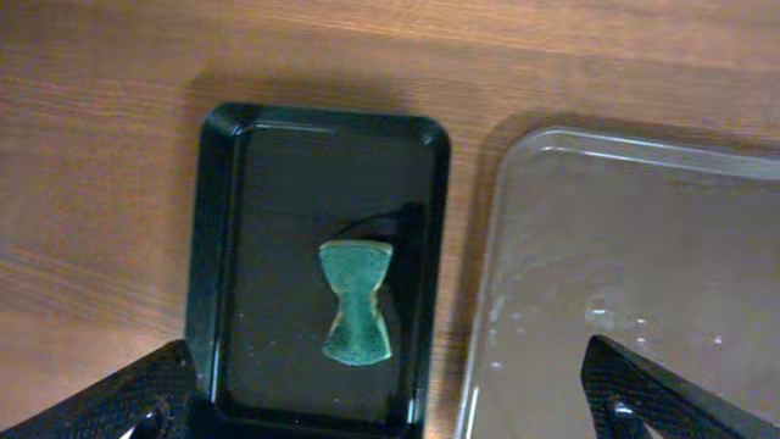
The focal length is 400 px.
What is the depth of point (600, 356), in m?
0.090
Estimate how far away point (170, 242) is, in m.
0.341
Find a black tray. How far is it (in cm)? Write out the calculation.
Location: (315, 176)
Edge pixels: (192, 268), (436, 287)
Size in the image = sqrt((436 - 192)^2 + (287 - 268)^2) = 245 px
Real size ≈ 19.2 cm
Distance from the camera = focal length * real size / size in the image = 400 * 19.2 / 245 = 31.3 cm
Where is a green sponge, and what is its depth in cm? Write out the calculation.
Location: (356, 260)
Edge pixels: (355, 240), (355, 365)
Size in the image = 365 - 240 = 125 px
Real size ≈ 9.5 cm
Distance from the camera = focal length * real size / size in the image = 400 * 9.5 / 125 = 30.4 cm
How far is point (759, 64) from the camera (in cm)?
31.4
